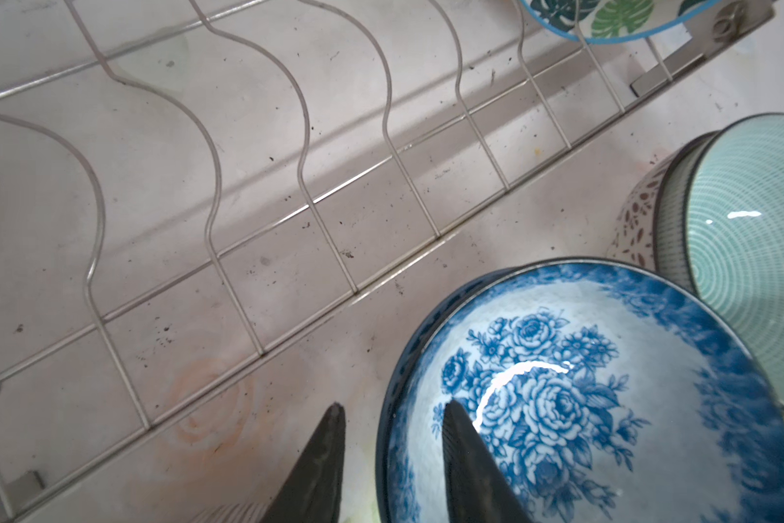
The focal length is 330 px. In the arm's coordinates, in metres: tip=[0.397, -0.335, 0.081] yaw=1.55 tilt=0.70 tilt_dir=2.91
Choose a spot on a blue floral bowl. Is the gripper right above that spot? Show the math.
Blue floral bowl: at (613, 391)
Spot straight below the gripper: (392, 425)
Offset right in the picture ≈ 0.094 m
Offset up in the picture ≈ 0.001 m
Picture right, in the arm's axes = (cos(yaw), sin(yaw)) = (cos(1.55), sin(1.55)) = (0.021, 1.000)
Picture up, in the arm's axes = (-sin(yaw), cos(yaw)) = (-1.000, 0.021)
Move = offset right · picture right + offset up · picture up = 0.094 · (0.021, 1.000) + 0.001 · (-1.000, 0.021) = (0.001, 0.094) m
New position = tip + move = (0.397, -0.335) + (0.001, 0.094) = (0.398, -0.241) m
Distance to move = √(0.001² + 0.094²) = 0.094 m
Lined up (within 0.02 m)? 0.094 ≥ 0.02, so no
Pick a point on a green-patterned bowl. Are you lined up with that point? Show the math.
Green-patterned bowl: at (764, 215)
Spot straight below the gripper: (392, 425)
Offset right in the picture ≈ 0.192 m
Offset up in the picture ≈ 0.073 m
Picture right, in the arm's axes = (cos(yaw), sin(yaw)) = (cos(1.55), sin(1.55)) = (0.021, 1.000)
Picture up, in the arm's axes = (-sin(yaw), cos(yaw)) = (-1.000, 0.021)
Move = offset right · picture right + offset up · picture up = 0.192 · (0.021, 1.000) + 0.073 · (-1.000, 0.021) = (-0.069, 0.194) m
New position = tip + move = (0.397, -0.335) + (-0.069, 0.194) = (0.328, -0.141) m
Distance to move = √((-0.069)² + 0.194²) = 0.206 m
Lined up (within 0.02 m)? 0.206 ≥ 0.02, so no
